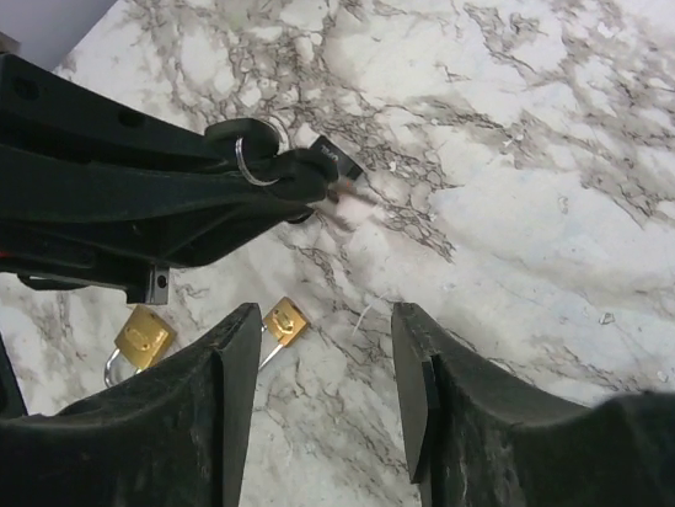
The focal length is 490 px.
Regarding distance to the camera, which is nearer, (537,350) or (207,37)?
(537,350)

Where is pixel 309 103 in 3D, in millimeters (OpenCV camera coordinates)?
(-25, -133, 431)

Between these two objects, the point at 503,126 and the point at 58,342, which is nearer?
the point at 503,126

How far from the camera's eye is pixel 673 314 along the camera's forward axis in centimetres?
27.5

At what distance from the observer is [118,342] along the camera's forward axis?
41.9 cm

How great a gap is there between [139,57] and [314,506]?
19.73 inches

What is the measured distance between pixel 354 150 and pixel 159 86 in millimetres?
260

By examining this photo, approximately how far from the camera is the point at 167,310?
0.427 metres

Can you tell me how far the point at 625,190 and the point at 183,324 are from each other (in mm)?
350

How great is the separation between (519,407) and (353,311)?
29.0cm

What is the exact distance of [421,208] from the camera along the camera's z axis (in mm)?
358

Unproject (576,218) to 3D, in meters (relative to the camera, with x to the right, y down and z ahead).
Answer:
(0.156, -0.023, 0.312)

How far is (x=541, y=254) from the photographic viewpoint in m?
0.314

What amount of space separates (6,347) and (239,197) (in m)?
0.451

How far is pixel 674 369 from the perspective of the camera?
26.7 cm

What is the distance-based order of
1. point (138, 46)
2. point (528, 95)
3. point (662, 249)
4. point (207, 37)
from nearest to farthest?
point (662, 249) < point (528, 95) < point (207, 37) < point (138, 46)

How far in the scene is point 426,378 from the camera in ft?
0.299

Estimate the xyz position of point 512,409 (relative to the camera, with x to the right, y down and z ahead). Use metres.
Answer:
(0.024, 0.022, 0.067)

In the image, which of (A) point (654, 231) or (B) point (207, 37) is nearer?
(A) point (654, 231)

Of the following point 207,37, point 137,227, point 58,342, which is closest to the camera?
point 137,227

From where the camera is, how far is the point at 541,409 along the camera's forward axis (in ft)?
0.217

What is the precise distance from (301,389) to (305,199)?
0.205 meters

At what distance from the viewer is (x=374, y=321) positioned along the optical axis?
1.140ft
